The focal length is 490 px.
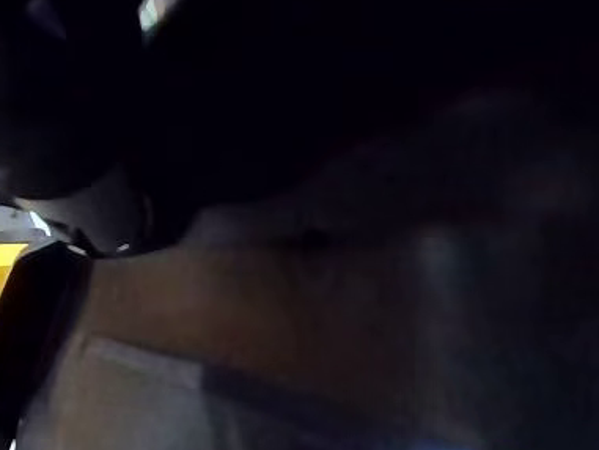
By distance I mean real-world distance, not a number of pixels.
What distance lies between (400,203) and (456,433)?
6.4 centimetres

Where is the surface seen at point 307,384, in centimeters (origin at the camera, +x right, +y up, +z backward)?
(0.2, -3.8, -11.8)

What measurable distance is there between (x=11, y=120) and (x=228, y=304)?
7.9cm

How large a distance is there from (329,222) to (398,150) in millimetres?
23

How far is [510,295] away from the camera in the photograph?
0.368 ft

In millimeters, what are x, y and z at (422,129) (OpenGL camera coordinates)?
(25, 20, -108)

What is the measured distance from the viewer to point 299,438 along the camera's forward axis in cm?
12.7

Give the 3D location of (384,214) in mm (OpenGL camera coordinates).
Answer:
(18, 2, -111)

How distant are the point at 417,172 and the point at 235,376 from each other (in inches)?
2.81

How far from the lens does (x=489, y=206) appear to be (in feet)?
0.348

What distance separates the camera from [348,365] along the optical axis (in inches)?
4.41

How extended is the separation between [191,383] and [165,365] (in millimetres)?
15

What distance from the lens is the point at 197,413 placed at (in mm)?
151

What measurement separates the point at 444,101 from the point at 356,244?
0.035m

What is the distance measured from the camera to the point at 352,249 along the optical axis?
0.117 meters

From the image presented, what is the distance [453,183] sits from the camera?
0.349 feet

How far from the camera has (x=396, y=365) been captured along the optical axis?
10.7 cm

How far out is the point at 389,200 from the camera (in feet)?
0.363
